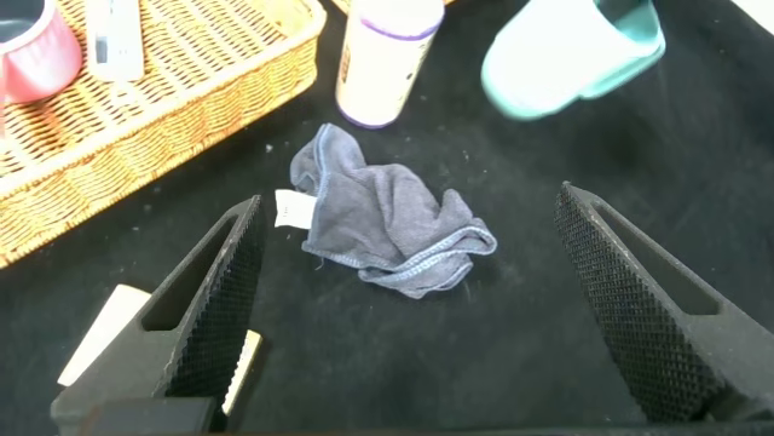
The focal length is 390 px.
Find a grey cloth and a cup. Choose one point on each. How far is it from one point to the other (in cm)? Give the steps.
Grey cloth: pixel (402, 236), depth ~ 26.8 cm
Cup: pixel (569, 52), depth ~ 25.6 cm
Offset in the image plane ~ 16.4 cm
Depth offset = 26.8 - 25.6 = 1.2 cm
Total distance = sqrt(offset in the image plane**2 + depth offset**2) = sqrt(16.4**2 + 1.2**2) = 16.4 cm
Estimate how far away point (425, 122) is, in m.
0.369
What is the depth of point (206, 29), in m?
0.351
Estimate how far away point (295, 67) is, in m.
0.323
